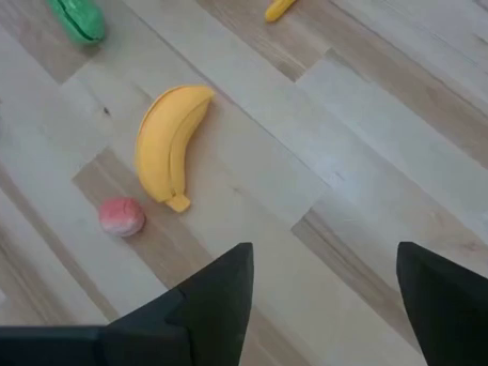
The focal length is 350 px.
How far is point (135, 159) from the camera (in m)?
0.244
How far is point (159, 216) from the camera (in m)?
0.258
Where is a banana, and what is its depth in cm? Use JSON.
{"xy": [175, 113], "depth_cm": 24.6}
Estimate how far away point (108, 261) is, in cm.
25.2
